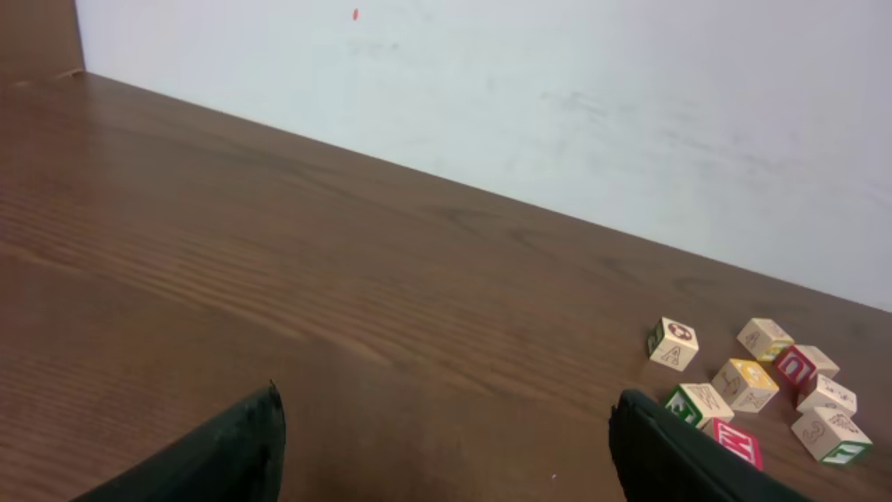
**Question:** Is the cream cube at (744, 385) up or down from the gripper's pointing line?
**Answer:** down

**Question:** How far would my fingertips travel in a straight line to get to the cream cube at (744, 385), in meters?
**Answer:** around 0.361 meters

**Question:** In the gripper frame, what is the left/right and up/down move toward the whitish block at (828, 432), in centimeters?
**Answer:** right 28.8 centimeters, then down 20.1 centimeters

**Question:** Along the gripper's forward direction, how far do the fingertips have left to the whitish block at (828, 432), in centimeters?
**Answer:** around 17.5 centimeters

